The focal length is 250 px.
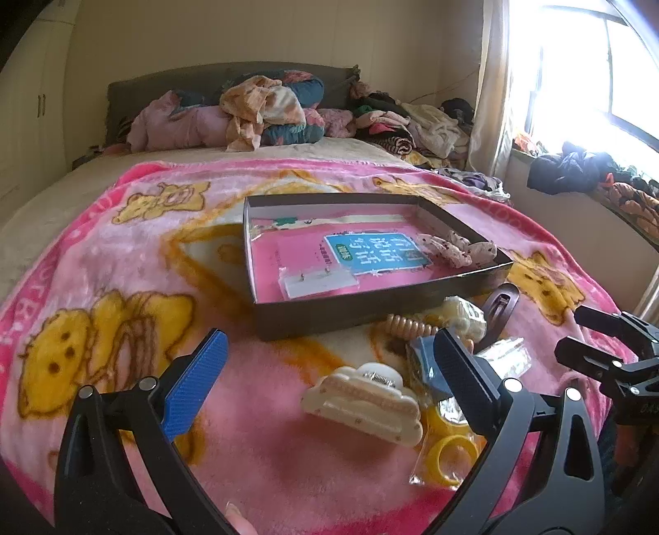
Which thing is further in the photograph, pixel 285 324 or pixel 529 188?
pixel 529 188

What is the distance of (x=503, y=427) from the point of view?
0.043 m

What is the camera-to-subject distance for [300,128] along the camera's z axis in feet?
3.619

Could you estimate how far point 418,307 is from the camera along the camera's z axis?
22.3 centimetres

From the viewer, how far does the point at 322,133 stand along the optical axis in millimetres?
1205

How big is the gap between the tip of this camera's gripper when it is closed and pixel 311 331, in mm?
67

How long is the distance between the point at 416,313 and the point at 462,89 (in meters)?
2.369

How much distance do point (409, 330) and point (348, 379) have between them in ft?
0.251

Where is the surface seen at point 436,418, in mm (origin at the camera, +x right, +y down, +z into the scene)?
(72, 104, 134)

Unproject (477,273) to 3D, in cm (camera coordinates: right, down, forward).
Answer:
(15.2, 1.1, 22.9)

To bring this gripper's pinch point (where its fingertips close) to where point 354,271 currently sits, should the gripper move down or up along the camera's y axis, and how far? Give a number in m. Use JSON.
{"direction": "up", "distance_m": 0.024}

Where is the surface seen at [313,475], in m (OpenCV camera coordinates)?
(-0.009, 0.122, 0.107)

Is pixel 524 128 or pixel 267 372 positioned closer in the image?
pixel 267 372

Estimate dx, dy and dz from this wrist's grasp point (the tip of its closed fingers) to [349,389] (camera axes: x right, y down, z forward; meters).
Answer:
(0.012, 0.039, 0.002)

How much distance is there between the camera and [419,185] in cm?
65.6

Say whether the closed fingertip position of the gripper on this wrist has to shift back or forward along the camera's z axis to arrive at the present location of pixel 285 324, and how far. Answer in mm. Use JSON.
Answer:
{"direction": "forward", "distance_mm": 50}

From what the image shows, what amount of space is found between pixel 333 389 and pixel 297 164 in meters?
0.650

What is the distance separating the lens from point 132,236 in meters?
0.289

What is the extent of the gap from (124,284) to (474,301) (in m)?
0.383

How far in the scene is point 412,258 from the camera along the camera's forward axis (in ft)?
1.020

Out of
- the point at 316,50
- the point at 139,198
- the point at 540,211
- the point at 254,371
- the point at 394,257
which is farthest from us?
the point at 316,50

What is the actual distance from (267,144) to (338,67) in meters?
1.395

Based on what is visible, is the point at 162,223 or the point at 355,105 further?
the point at 355,105

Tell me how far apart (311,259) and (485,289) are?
20.9 cm

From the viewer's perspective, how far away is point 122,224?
320 millimetres

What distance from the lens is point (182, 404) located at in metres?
0.064

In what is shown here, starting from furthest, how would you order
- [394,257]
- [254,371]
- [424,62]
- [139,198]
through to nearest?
[424,62] → [139,198] → [394,257] → [254,371]
